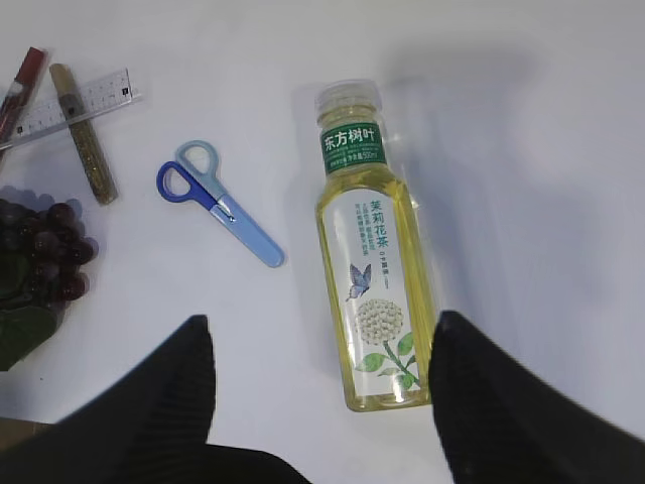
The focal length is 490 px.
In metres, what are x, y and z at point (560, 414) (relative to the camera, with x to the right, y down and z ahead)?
(0.036, 0.029, 0.076)

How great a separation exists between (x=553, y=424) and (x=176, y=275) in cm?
34.3

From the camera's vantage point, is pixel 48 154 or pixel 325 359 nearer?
pixel 325 359

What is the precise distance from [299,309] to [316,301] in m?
0.01

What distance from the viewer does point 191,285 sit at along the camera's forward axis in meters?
0.38

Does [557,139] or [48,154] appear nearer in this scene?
[557,139]

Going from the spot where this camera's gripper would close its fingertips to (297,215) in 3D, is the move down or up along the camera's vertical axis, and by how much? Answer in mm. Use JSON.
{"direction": "up", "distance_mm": 31}

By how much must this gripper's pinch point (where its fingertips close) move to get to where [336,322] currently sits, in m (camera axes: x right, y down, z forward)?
(0.008, 0.034, 0.176)

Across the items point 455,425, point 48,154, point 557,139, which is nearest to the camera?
point 455,425

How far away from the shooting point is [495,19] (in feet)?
1.15

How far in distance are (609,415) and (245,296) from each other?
0.25m

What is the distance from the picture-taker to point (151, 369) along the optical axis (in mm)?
90

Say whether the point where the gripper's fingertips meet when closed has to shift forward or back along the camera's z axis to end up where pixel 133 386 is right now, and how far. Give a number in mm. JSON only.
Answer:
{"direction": "back", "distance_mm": 37}

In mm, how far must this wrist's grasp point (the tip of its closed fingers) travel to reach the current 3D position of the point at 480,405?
44

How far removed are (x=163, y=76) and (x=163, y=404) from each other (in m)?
0.37

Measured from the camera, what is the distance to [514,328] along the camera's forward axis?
0.32 meters

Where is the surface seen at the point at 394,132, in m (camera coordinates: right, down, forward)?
(0.050, -0.065, 0.357)

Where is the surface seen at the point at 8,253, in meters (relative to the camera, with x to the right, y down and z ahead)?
(-0.224, 0.022, 0.353)

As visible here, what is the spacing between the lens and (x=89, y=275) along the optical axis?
15.71 inches

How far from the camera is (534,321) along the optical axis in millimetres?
322

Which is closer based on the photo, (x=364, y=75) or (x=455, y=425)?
(x=455, y=425)

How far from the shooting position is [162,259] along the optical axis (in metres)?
0.39

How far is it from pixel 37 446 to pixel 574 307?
1.049 ft

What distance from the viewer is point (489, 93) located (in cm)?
34.6

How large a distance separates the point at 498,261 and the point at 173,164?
251mm

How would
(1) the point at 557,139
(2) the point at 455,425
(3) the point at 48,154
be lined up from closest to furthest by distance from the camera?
(2) the point at 455,425 < (1) the point at 557,139 < (3) the point at 48,154

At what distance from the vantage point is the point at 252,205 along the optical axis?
375mm
